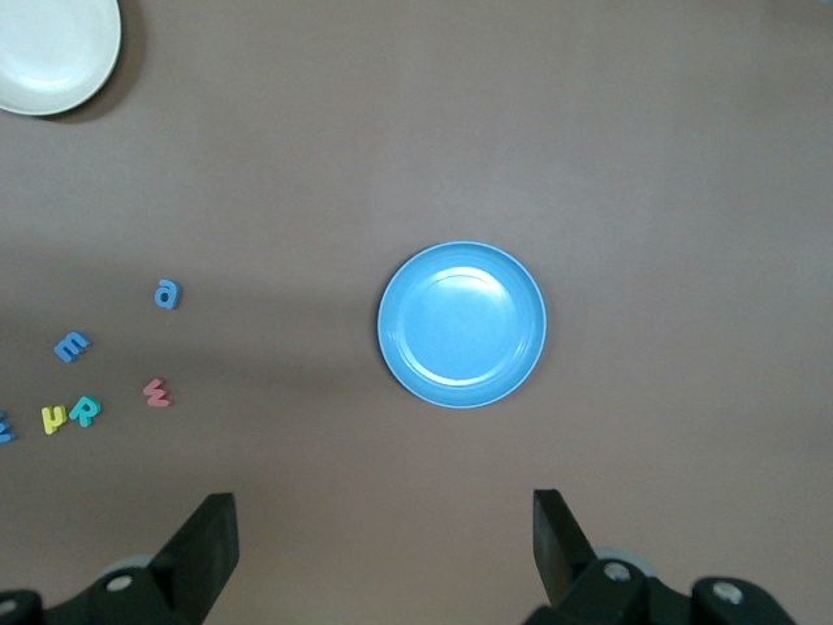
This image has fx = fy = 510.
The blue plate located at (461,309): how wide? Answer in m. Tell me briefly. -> The width across the blue plate located at (461,309) works out to 0.194 metres.
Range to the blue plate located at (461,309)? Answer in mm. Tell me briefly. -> The z-distance from the camera to the blue plate located at (461,309) is 607 millimetres.
